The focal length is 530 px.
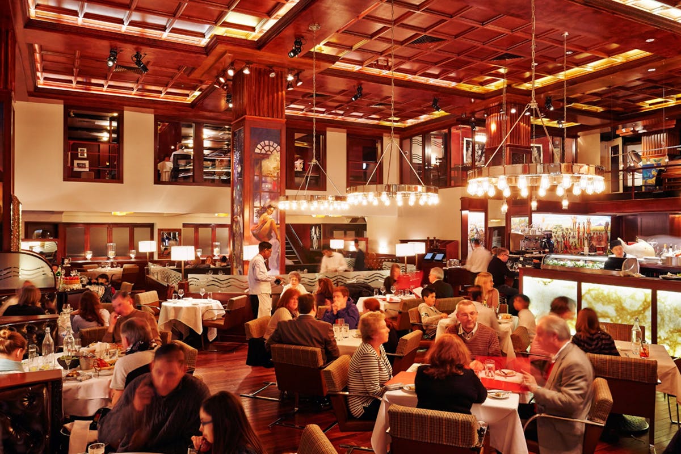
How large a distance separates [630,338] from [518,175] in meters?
2.28

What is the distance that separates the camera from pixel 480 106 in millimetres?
13008

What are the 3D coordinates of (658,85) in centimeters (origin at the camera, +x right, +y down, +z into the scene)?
(728, -323, 1222)

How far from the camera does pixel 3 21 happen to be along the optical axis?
7645 mm

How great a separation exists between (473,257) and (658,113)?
22.0 feet

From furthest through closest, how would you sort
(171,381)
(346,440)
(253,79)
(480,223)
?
(480,223) → (253,79) → (346,440) → (171,381)

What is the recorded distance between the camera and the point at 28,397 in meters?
3.11

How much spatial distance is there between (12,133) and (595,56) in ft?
33.1

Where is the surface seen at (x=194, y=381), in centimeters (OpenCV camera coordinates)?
(-84, 89, 309)

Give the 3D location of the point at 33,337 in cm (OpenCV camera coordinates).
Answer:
(-325, 118, 565)

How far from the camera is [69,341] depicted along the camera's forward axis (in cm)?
449

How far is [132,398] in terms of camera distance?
3.04 m

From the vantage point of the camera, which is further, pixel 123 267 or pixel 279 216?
pixel 123 267

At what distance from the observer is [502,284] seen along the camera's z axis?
11.0 meters

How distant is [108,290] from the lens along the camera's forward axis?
9.17 meters

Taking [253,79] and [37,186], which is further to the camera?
[37,186]

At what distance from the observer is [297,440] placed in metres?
4.89

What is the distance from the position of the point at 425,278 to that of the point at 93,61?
972cm

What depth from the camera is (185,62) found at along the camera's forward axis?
10.0 m

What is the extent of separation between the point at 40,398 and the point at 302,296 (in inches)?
105

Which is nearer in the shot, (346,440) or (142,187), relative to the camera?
(346,440)

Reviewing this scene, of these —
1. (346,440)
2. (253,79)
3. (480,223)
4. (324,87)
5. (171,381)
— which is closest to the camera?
(171,381)

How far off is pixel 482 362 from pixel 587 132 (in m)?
14.8
